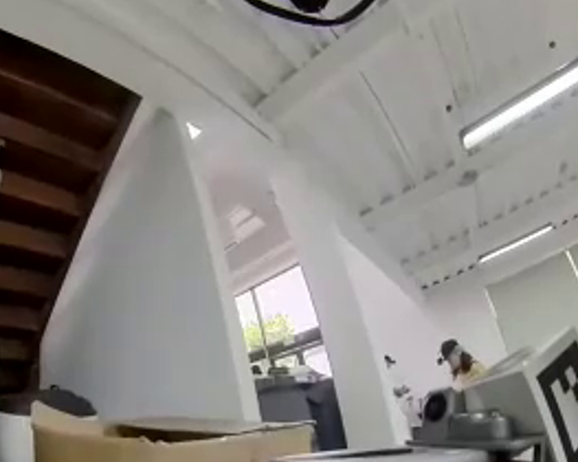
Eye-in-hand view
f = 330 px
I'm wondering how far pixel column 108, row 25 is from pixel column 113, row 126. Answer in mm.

The estimated distance from pixel column 108, row 25 to pixel column 113, row 126 is 567 mm.

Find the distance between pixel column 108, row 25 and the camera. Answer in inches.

Looking through the camera, pixel column 108, row 25 is about 47.9 in away.

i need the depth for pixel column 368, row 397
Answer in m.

Relative to the camera, pixel column 368, row 397 sits at a depth of 1.593 m.

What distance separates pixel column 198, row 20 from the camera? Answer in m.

The camera sees pixel column 198, row 20 at a depth of 1.613 m.

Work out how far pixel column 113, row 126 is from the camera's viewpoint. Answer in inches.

The camera sees pixel column 113, row 126 at a depth of 64.4 in.

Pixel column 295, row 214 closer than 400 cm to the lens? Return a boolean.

true

